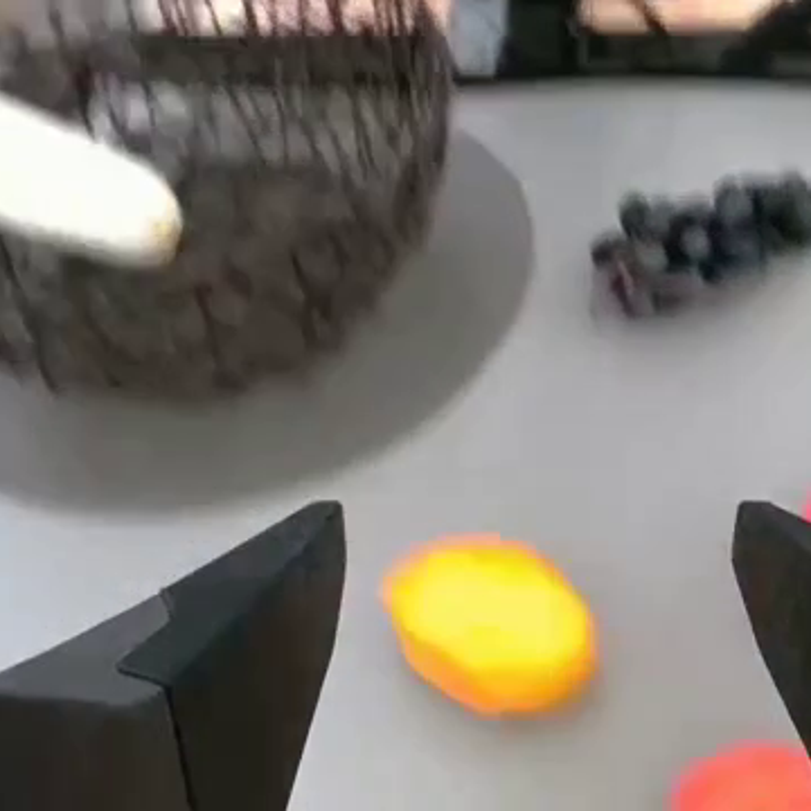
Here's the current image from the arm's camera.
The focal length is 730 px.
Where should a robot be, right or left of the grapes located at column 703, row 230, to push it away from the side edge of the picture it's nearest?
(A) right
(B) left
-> (A) right
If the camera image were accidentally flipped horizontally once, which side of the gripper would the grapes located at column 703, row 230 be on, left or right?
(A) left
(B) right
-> (A) left
